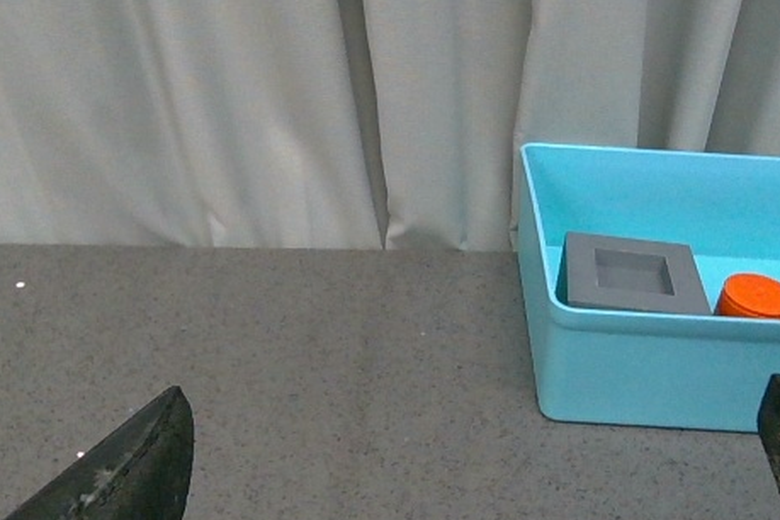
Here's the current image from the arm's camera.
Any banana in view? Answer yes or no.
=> No
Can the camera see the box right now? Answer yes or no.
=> Yes
